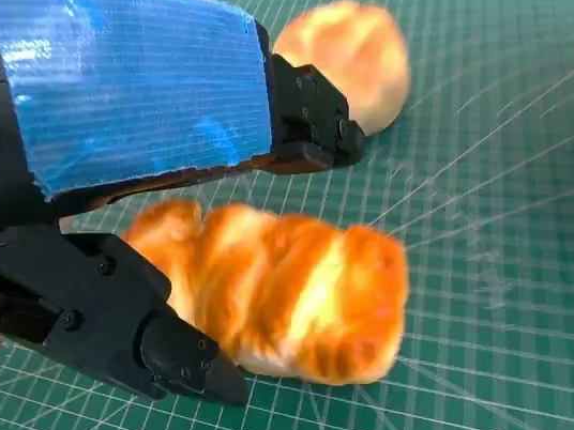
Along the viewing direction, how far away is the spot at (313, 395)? 156 mm
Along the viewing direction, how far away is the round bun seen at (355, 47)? 204 mm
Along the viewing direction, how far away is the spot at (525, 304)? 162 mm
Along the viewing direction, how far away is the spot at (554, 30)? 251 mm
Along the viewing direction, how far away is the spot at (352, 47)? 205 mm
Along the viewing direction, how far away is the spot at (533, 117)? 216 mm
